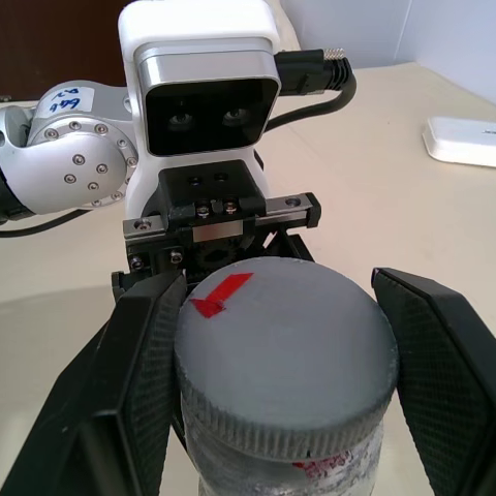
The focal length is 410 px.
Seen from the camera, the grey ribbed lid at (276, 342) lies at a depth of 3.3 inches.
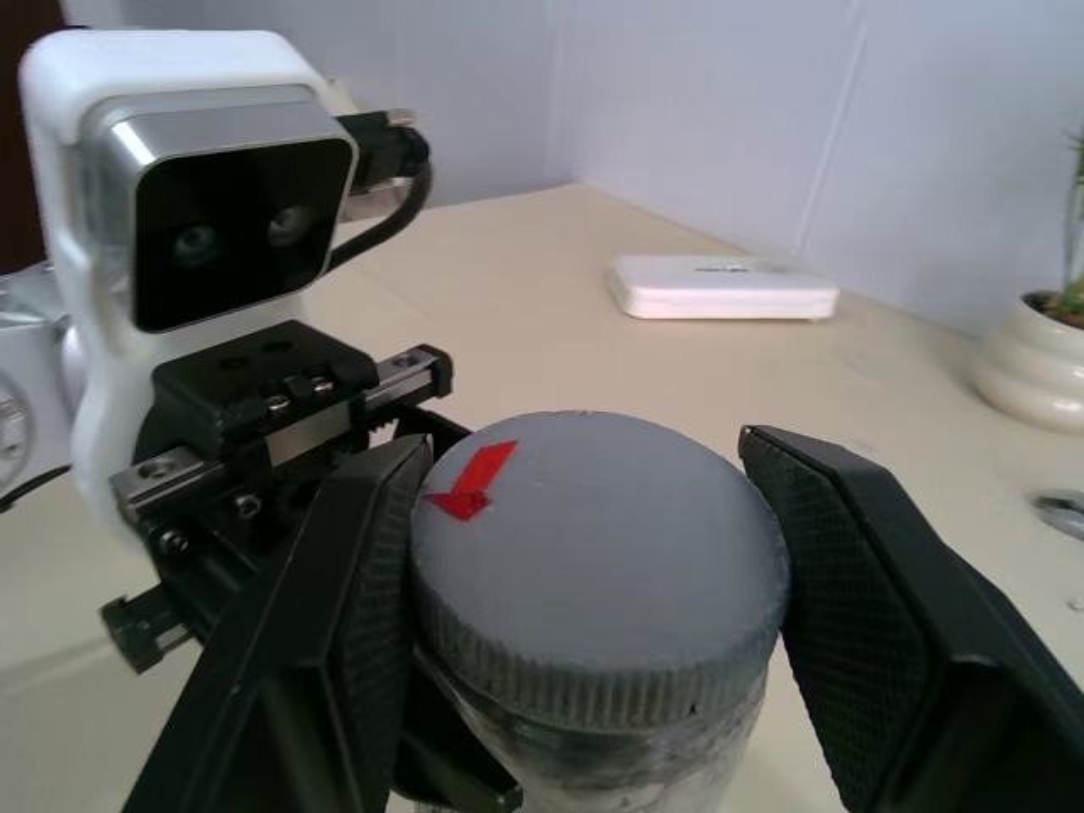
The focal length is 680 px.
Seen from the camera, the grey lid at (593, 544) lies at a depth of 3.2 inches.
